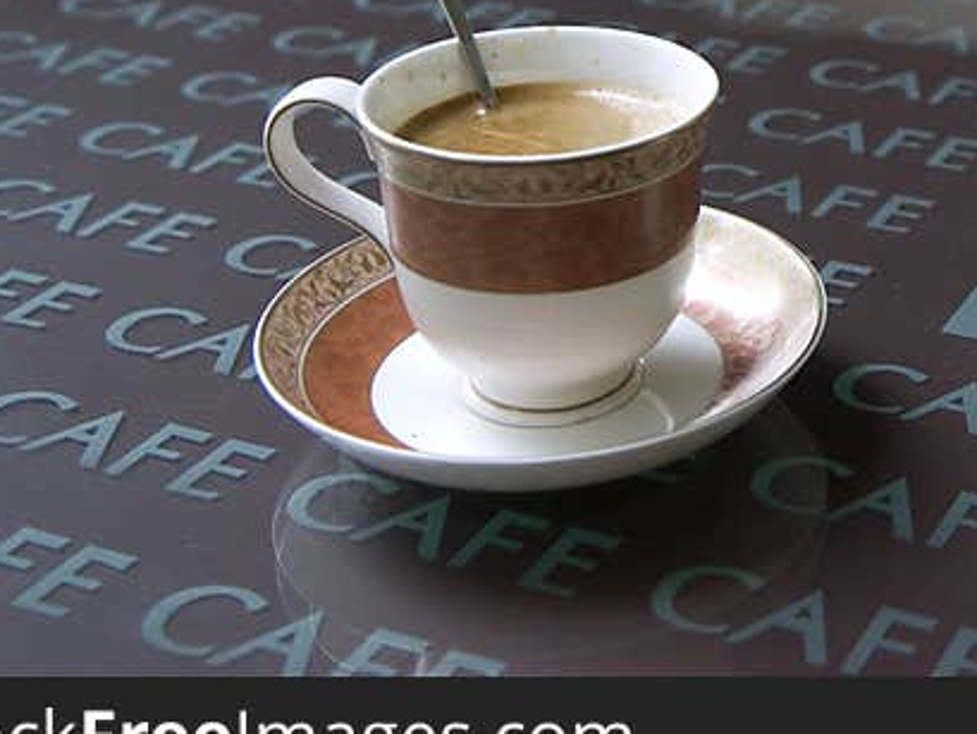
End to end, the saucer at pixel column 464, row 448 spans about 0.15 m.
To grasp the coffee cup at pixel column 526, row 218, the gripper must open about 0.10 m.
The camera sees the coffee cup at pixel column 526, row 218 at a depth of 0.91 m.
